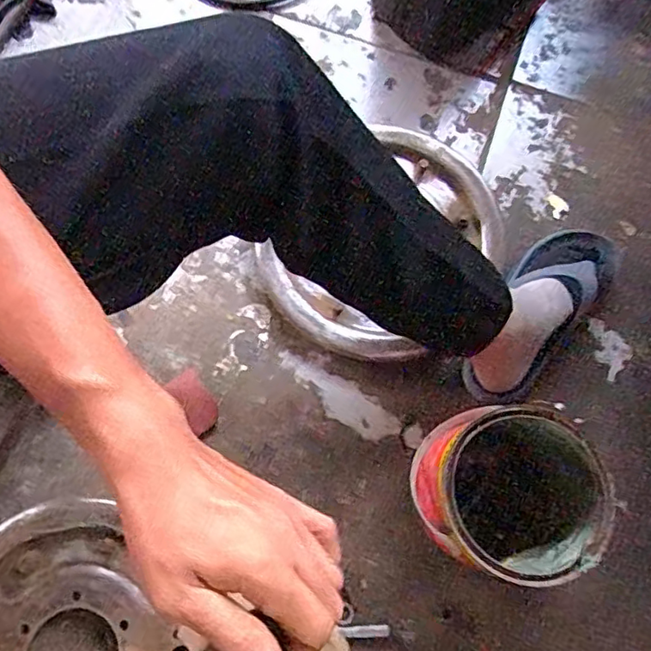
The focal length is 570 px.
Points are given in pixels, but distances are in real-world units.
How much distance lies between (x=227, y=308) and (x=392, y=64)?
0.411m

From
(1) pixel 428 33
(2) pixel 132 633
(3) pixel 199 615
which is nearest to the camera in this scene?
(3) pixel 199 615

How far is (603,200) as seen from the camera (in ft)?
2.425

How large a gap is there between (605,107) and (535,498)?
54.8 centimetres

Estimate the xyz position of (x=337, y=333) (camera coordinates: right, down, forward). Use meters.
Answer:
(0.013, 0.009, 0.666)

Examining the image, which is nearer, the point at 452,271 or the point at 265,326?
the point at 452,271

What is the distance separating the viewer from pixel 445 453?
21.03 inches

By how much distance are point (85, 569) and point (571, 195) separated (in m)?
0.727

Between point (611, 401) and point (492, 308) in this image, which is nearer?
point (492, 308)

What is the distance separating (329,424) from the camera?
0.673 metres

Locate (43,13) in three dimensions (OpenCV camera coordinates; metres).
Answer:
(-0.396, -0.438, 0.803)

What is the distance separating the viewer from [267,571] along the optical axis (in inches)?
10.07

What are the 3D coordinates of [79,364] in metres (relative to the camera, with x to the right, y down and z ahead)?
(-0.117, 0.019, 0.272)

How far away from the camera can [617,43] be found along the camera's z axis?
806 mm

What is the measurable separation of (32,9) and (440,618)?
0.944 m

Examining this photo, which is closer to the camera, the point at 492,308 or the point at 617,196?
the point at 492,308

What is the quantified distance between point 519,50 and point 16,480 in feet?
2.792

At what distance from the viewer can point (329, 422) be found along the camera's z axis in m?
0.673

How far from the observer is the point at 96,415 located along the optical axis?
0.270 m

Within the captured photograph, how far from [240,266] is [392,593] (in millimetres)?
415

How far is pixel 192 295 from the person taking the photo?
705mm

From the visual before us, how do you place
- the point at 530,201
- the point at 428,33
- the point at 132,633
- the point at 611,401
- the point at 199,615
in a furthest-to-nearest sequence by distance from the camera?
the point at 428,33 → the point at 530,201 → the point at 611,401 → the point at 132,633 → the point at 199,615

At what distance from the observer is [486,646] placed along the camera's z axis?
60.2 cm
